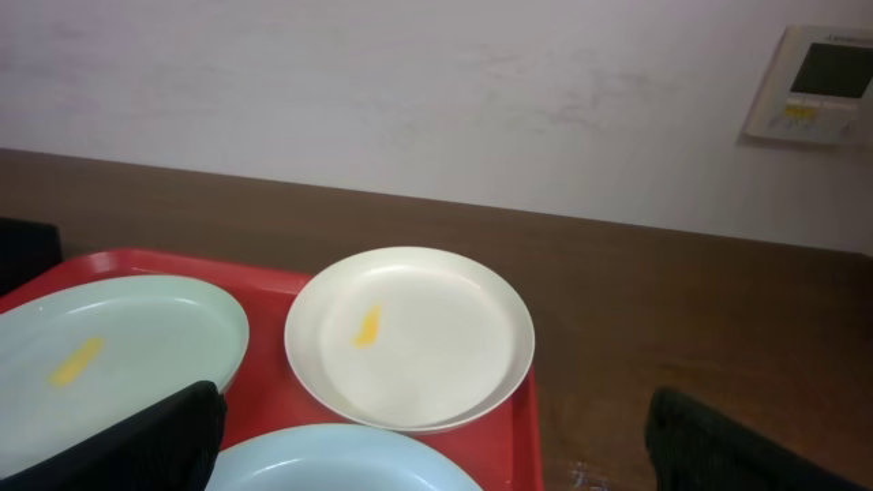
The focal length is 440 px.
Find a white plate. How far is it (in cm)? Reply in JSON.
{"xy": [409, 334], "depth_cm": 35.6}
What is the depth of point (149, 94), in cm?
59.6
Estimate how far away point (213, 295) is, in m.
0.356
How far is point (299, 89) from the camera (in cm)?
57.6
